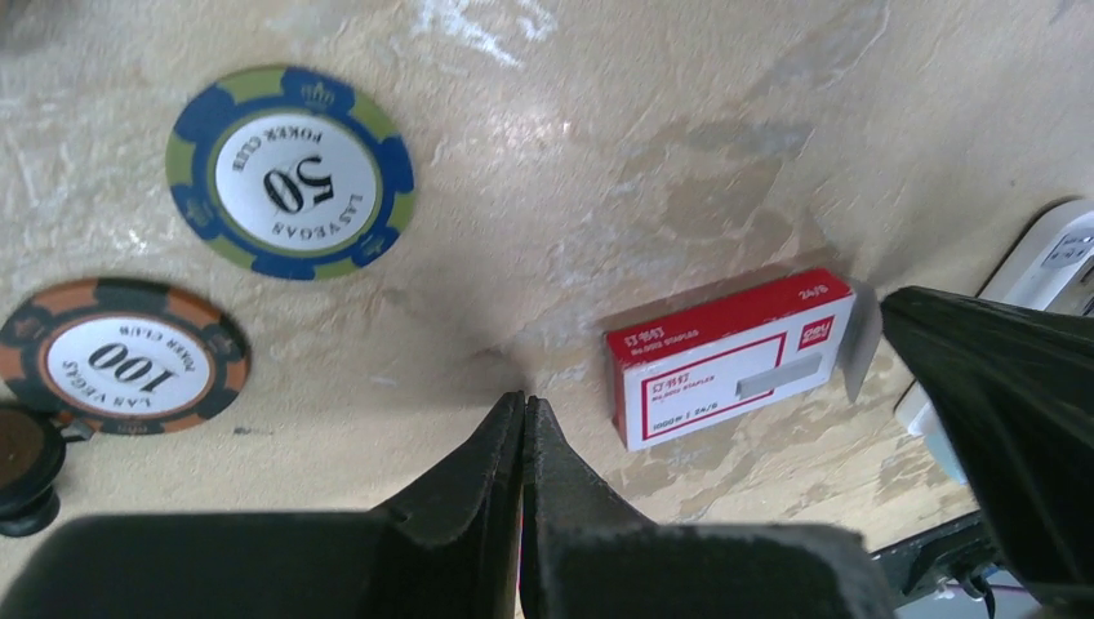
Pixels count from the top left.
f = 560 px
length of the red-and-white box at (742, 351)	6.9 cm
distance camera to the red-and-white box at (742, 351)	14.8 cm
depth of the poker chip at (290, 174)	9.5 cm
